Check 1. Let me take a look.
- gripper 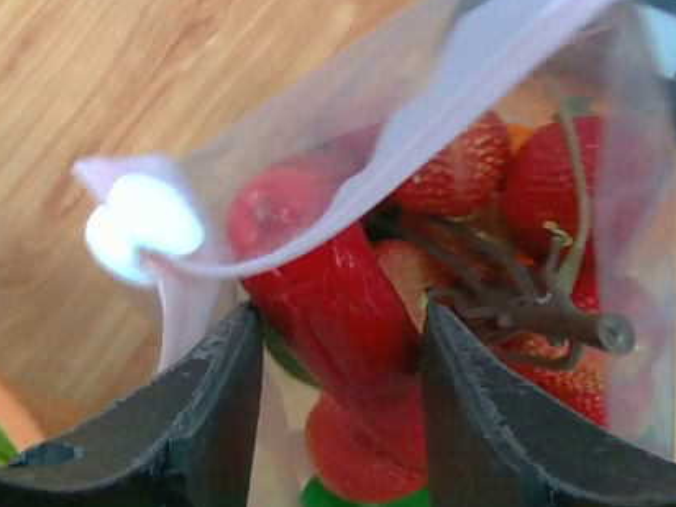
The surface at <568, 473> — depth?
Its depth is about 2.7 inches.

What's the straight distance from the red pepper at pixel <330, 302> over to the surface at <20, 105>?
They're about 13.7 inches apart.

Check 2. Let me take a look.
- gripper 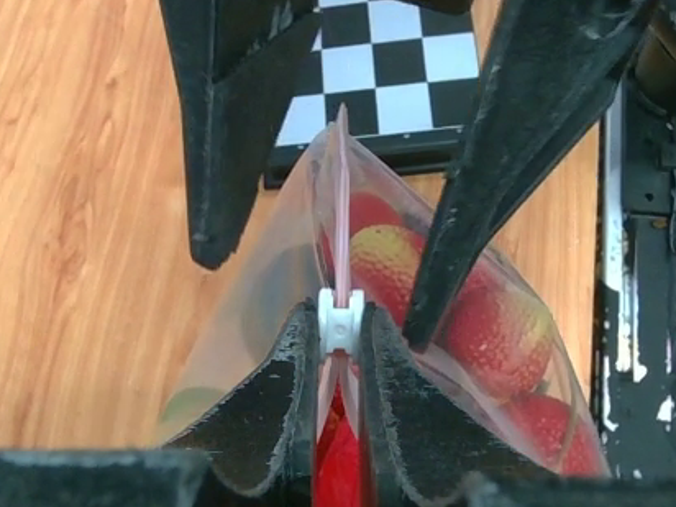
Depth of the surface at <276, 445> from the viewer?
3.1 inches from the camera.

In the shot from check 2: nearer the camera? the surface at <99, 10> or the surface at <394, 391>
I'd say the surface at <394, 391>.

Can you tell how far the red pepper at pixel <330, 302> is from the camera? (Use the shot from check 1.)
It's roughly 5.4 inches from the lens.

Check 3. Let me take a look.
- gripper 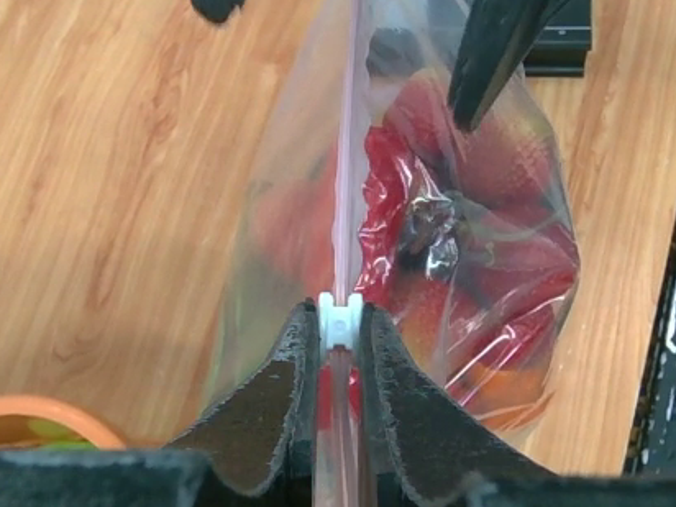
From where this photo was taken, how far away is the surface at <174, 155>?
Roughly 20.5 inches from the viewpoint.

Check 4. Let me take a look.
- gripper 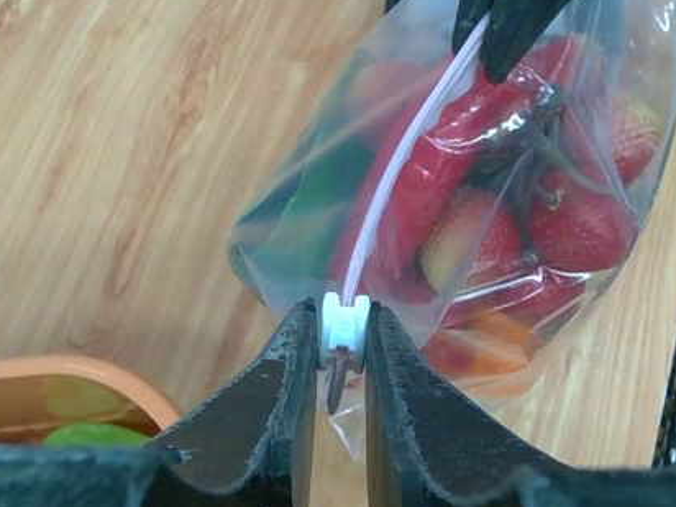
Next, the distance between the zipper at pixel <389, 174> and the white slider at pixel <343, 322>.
I'd say 1.5 inches.

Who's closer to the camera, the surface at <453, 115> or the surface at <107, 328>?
The closer one is the surface at <453, 115>.

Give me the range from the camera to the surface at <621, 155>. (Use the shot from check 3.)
Roughly 18.1 inches.

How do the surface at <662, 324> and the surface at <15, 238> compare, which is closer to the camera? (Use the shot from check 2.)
The nearer one is the surface at <662, 324>.

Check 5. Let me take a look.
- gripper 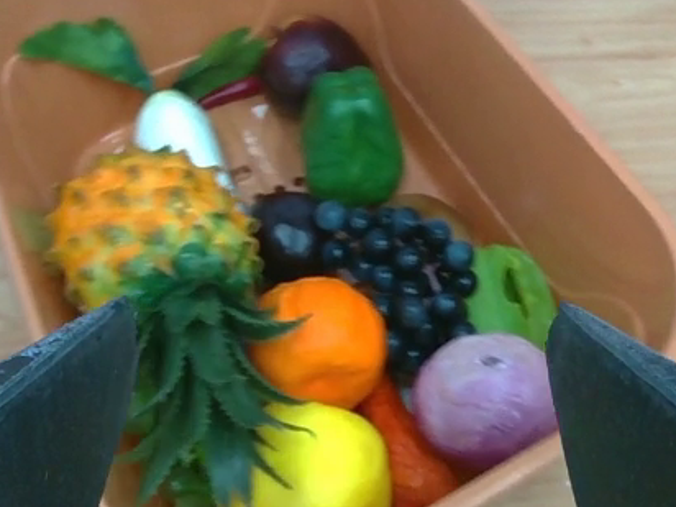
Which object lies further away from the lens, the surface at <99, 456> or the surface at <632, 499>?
It's the surface at <99, 456>.

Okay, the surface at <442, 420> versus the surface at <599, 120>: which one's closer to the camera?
Closer: the surface at <442, 420>

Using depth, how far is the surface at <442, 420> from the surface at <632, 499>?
Close to 9.0 inches.

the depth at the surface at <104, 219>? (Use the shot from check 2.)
It's about 20.4 inches away.

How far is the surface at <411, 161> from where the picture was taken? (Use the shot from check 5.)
Approximately 20.1 inches.

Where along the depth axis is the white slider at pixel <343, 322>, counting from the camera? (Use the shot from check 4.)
5.5 inches from the camera.

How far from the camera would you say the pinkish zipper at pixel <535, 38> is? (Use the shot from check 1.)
3.4 inches.

